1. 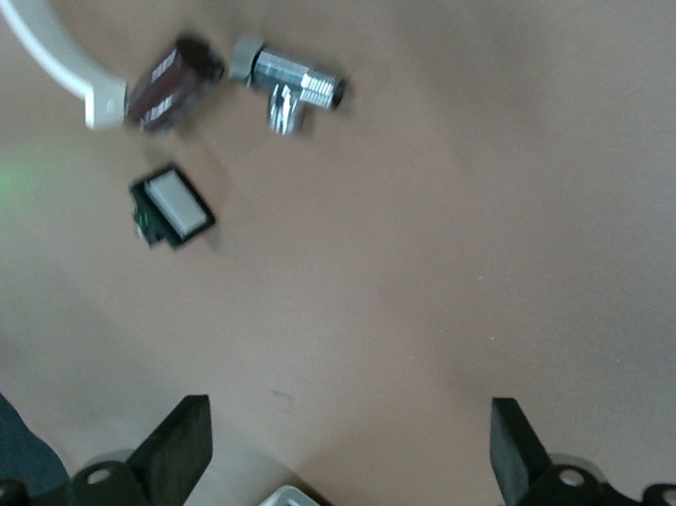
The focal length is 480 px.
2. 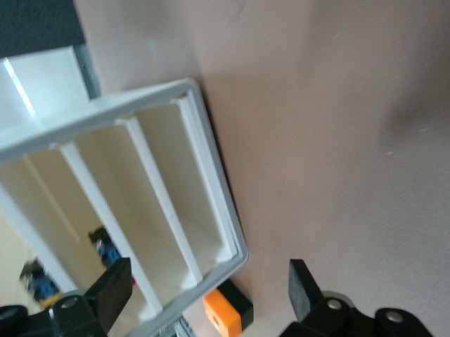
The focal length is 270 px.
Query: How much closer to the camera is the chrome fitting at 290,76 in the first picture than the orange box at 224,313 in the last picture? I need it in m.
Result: 0.254
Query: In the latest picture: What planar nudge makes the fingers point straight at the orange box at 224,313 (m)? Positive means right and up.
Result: [0.005, -0.222]
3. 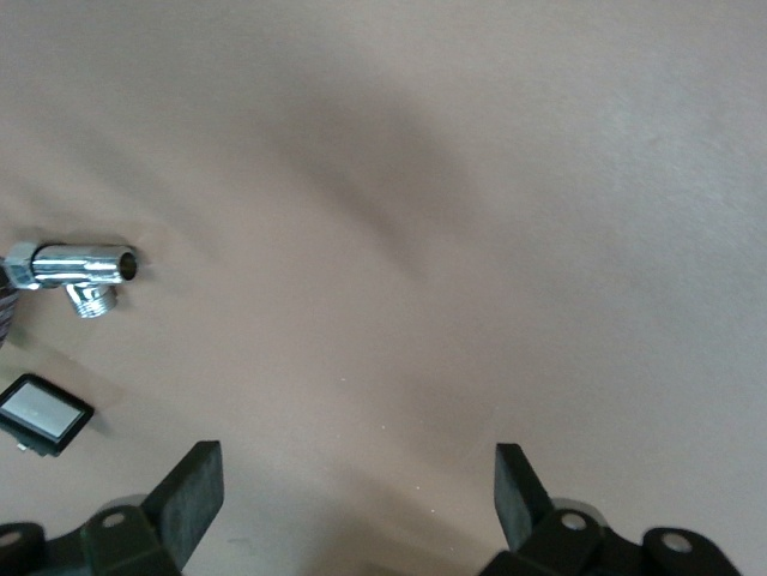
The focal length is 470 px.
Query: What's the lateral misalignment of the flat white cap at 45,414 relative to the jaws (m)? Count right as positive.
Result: -0.210
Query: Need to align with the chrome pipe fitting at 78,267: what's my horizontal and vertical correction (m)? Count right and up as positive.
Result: [-0.140, 0.069]
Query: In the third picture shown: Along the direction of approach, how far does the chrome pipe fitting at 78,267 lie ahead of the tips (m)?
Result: 0.066
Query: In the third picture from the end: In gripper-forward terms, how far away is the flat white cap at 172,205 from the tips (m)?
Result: 0.151
